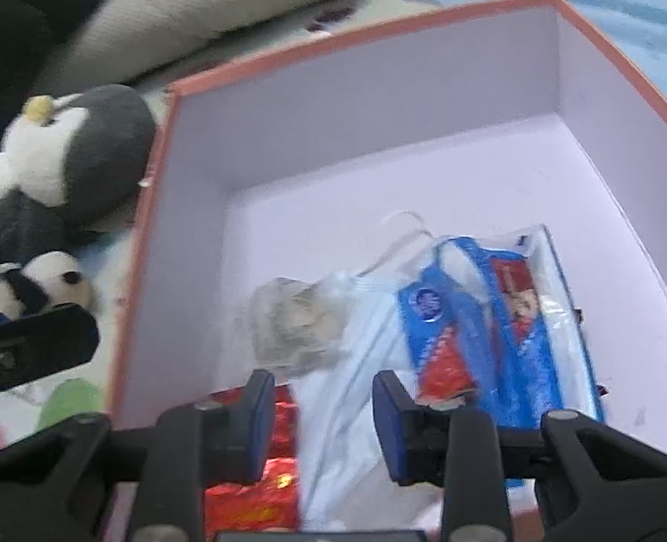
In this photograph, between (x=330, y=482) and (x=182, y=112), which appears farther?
(x=182, y=112)

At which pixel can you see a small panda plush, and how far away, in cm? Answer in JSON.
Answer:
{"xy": [42, 284], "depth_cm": 38.5}

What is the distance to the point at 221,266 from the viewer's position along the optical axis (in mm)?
410

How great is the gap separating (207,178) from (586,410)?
12.74 inches

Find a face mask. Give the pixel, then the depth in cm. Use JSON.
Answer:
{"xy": [349, 445], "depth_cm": 29.7}

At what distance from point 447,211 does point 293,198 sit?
0.129 m

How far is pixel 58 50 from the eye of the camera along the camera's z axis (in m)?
0.534

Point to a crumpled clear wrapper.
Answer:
(298, 321)

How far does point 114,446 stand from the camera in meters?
0.084

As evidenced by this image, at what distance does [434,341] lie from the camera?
12.11 inches

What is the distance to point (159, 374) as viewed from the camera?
272 mm

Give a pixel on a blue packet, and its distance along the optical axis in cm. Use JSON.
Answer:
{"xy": [488, 328], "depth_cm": 25.4}

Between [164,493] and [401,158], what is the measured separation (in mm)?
407

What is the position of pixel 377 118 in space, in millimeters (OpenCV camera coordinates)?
(36, -124, 430)

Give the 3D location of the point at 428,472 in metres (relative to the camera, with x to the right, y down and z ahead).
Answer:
(0.018, 0.038, 0.097)

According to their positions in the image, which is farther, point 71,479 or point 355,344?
point 355,344

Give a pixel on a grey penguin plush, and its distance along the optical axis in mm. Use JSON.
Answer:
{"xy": [49, 175], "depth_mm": 420}

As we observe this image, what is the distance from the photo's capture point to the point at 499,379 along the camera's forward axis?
0.242m

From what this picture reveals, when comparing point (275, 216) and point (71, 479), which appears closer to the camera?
point (71, 479)

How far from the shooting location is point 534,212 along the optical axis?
14.92 inches

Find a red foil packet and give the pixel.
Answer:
(261, 475)

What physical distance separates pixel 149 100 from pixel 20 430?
16.34 inches

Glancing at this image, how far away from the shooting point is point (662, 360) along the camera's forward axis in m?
0.284
